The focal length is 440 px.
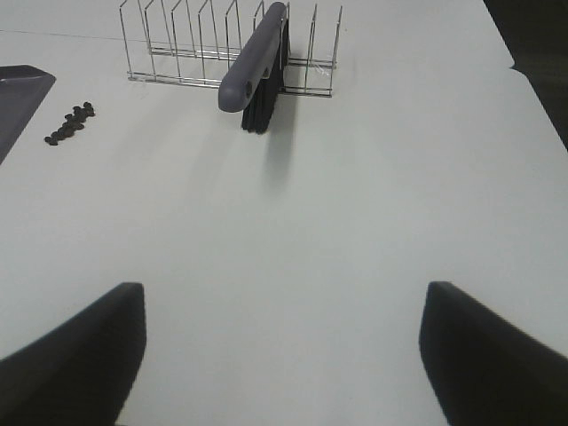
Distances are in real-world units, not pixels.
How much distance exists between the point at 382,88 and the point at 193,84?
0.280 meters

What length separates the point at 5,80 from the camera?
64.5 cm

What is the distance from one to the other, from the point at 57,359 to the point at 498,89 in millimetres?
706

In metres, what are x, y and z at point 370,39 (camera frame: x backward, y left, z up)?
(-0.761, -0.147, 0.269)

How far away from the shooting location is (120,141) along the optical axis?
559mm

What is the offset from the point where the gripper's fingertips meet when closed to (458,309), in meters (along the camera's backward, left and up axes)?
(0.020, -0.039, 0.006)

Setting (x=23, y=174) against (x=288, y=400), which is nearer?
(x=288, y=400)

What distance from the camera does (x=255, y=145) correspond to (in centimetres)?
56.0

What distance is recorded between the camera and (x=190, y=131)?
22.72 inches

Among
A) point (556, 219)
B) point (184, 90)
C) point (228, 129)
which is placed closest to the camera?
point (556, 219)

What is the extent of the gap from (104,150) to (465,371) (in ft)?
1.729

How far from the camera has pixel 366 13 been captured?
0.827 metres

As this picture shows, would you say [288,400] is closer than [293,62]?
Yes

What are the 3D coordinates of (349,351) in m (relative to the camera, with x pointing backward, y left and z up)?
(-0.375, -0.055, -0.130)

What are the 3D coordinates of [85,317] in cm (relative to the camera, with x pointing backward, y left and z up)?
(-9.5, 4.2, -2.5)

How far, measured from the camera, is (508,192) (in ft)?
1.682

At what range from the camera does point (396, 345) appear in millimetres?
380

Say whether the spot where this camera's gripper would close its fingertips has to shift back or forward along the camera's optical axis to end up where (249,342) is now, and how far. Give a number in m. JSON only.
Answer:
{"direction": "forward", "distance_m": 0.258}

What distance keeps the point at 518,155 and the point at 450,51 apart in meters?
0.258

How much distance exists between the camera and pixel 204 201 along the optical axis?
1.610 feet

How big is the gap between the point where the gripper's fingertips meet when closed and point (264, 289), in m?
0.300

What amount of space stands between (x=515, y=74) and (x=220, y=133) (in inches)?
18.30

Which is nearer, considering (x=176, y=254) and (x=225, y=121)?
(x=176, y=254)

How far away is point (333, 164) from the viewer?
538mm

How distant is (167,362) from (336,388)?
13.9cm

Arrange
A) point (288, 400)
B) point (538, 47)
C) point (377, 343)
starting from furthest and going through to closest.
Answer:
1. point (538, 47)
2. point (377, 343)
3. point (288, 400)

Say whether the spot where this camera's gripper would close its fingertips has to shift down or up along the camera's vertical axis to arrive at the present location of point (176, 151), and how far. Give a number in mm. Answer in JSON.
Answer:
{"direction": "up", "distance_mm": 88}
